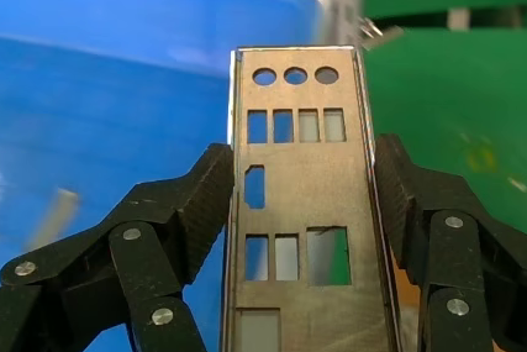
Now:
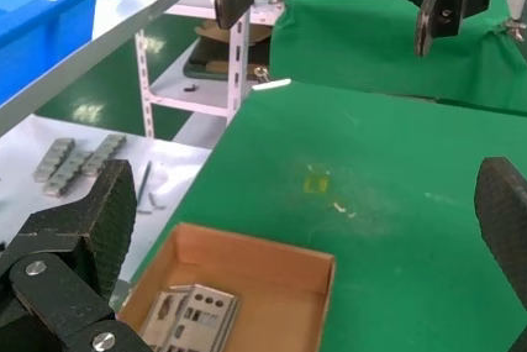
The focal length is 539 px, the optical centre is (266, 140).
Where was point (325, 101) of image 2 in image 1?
[450, 50]
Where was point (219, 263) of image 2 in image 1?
hidden
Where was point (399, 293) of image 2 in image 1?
out of view
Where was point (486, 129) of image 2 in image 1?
out of view
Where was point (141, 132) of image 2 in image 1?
hidden
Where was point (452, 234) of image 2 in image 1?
out of view
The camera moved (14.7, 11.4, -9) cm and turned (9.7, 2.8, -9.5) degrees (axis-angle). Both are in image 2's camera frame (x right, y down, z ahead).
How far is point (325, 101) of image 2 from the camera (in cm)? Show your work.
Same point in image 1: (450, 50)
Lens distortion: small
Without the rotation = (450, 50) rotated by (-9.7, -2.8, 9.5) degrees = (424, 171)
Disparity in x = 424 - 325 = 99 px
Pixels from centre = 424 - 266 = 158 px
Depth = (focal length * move right - pixels from centre * move ahead) / disparity = (539 * 14.7 - 158 * (-9)) / 99 = (7923.3 - (-1422)) / 99 = 9345.3 / 99 = 94.4 cm
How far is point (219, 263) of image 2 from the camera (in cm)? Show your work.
Same point in image 1: hidden, so can't triangulate
Depth ~ 59.9 cm
